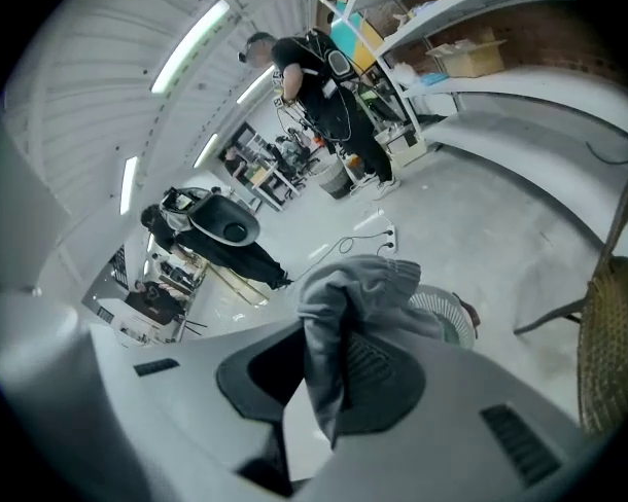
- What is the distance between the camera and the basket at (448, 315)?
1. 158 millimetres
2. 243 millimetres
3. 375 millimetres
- 3. 375 millimetres
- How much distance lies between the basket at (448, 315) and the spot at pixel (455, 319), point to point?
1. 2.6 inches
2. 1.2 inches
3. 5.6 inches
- 2. 1.2 inches
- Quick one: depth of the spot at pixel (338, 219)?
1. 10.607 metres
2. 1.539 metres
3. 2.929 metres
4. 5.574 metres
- 2. 1.539 metres
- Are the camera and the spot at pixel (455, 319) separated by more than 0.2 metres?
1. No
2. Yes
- 2. Yes
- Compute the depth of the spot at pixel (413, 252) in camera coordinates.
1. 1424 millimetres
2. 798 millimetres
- 2. 798 millimetres
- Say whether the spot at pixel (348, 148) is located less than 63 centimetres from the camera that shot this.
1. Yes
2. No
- 2. No
